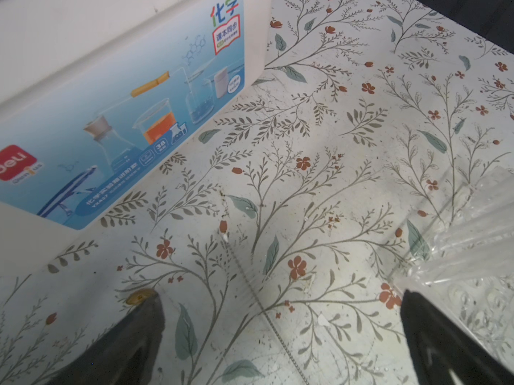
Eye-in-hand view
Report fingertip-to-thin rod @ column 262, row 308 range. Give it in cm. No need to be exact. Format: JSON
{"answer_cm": 10}

